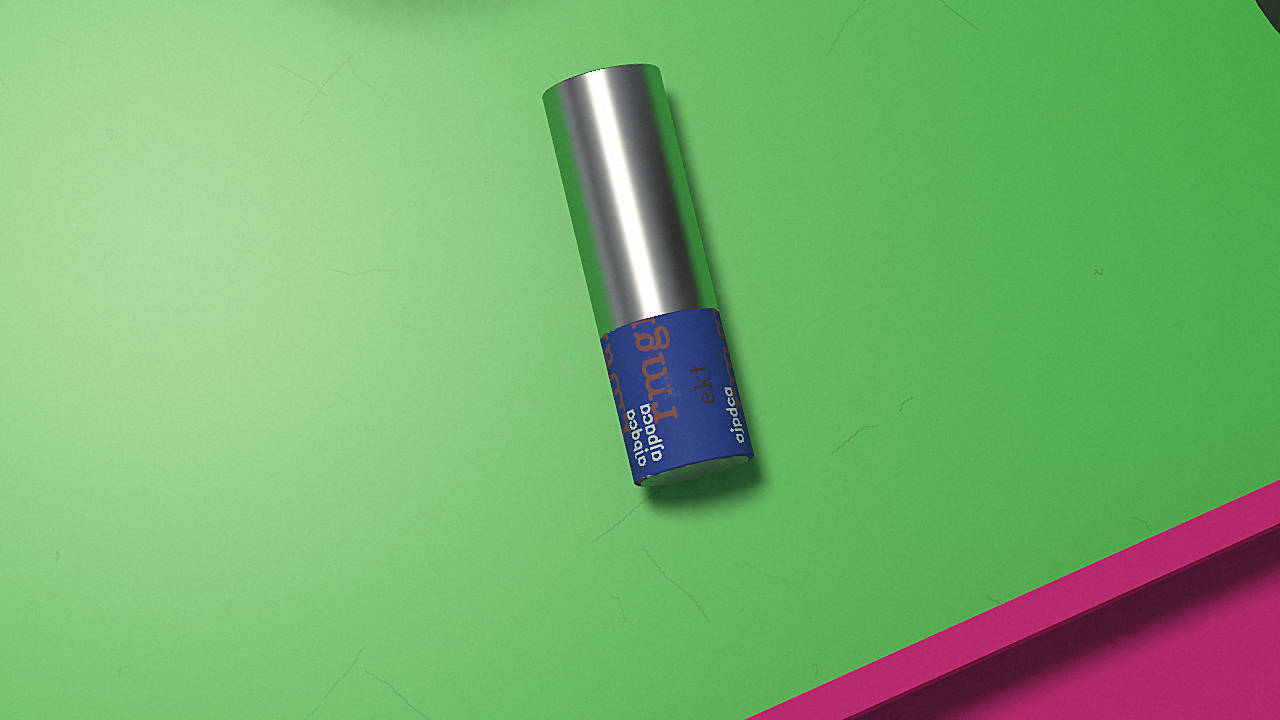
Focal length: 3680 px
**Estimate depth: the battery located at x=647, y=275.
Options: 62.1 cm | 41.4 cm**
62.1 cm

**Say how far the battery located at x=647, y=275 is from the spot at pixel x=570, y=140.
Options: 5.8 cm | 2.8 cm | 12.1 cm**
2.8 cm

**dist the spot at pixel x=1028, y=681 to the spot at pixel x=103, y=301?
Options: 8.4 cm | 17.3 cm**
17.3 cm

